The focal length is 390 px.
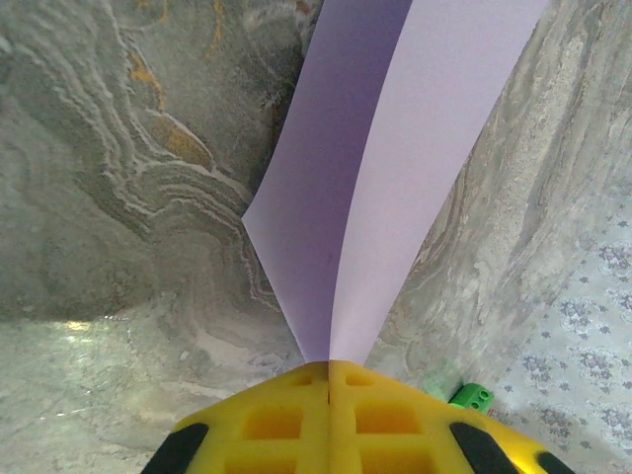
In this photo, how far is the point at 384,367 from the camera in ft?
0.703

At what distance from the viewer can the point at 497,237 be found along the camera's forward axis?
0.779 feet

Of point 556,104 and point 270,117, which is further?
point 556,104

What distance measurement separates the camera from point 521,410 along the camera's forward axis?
635 mm

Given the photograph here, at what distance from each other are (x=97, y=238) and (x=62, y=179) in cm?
1.3

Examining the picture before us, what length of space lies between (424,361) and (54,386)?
0.229m

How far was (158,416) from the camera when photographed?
0.106m

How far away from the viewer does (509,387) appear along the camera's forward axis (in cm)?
65.3

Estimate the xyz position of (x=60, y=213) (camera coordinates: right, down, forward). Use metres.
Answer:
(-0.044, -0.004, 0.065)

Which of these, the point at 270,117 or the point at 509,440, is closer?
the point at 270,117

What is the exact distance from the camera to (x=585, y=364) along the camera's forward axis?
614 millimetres

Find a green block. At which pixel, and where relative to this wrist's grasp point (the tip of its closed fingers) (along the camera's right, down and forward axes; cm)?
(472, 397), offset (15.7, 13.2, 30.9)

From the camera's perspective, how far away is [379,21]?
0.071 m

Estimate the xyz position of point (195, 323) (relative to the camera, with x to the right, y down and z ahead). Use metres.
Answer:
(-0.032, 0.022, 0.099)

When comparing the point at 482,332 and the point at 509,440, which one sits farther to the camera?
the point at 482,332

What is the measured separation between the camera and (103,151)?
6.4 centimetres

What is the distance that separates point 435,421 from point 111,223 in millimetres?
67

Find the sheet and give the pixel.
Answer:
(395, 178)
